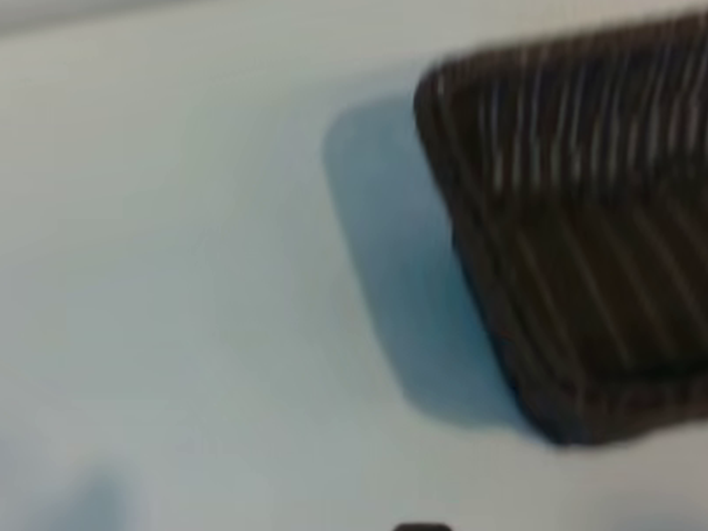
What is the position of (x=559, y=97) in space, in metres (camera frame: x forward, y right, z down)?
(0.471, 0.104, -0.086)

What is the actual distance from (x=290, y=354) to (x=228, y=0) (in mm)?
235

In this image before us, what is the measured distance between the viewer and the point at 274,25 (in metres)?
0.540

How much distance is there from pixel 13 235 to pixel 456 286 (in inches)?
8.92

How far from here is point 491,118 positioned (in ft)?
1.532

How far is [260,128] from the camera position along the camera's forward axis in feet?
1.649

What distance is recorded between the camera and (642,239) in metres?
0.490

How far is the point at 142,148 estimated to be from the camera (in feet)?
1.601

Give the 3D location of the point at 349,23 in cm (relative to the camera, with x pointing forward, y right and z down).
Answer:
(54.7, -0.3, -14.5)

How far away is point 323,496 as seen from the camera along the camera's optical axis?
40.6 centimetres

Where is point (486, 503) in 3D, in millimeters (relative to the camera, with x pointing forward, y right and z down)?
(414, 60, 108)

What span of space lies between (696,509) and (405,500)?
13.4cm

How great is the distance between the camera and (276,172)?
490mm

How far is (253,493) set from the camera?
15.89 inches

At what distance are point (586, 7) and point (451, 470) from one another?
0.311 m

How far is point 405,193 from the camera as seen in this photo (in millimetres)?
491

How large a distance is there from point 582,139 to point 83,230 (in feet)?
0.871
